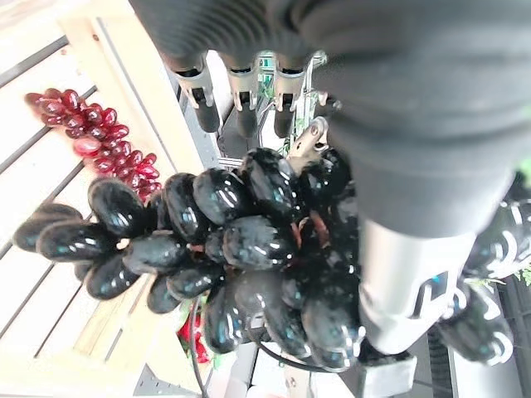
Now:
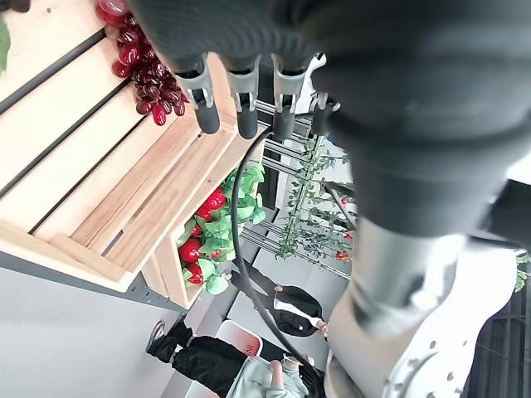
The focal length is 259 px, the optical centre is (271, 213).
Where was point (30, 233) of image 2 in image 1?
[35, 356]
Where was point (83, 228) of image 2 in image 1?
[84, 336]
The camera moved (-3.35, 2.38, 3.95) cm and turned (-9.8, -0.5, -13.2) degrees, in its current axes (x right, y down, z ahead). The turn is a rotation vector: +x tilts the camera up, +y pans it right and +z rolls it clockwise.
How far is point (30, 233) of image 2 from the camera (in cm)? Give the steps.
Same point in image 1: (35, 356)
Lens distortion: small
With the camera's turn undone = (35, 356) rotated by (9.8, 0.5, 13.2) degrees = (33, 250)
Parallax in y = 250 − 233 = 17 px
Pixels from centre = 250 − 213 = 37 px
Depth = (focal length × move down − pixels from centre × move ahead) / parallax = (259 × 2.38 − 37 × 3.95) / 17 = (616.42 − 146.15) / 17 = 470.27 / 17 = 27.7 cm
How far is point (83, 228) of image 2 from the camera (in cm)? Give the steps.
Same point in image 1: (84, 336)
Lens distortion: small
With the camera's turn undone = (84, 336) rotated by (9.8, 0.5, 13.2) degrees = (80, 243)
Parallax in y = 243 − 228 = 15 px
Pixels from centre = 243 − 213 = 30 px
Depth = (focal length × move down − pixels from centre × move ahead) / parallax = (259 × 2.38 − 30 × 3.95) / 15 = (616.42 − 118.5) / 15 = 497.92 / 15 = 33.2 cm
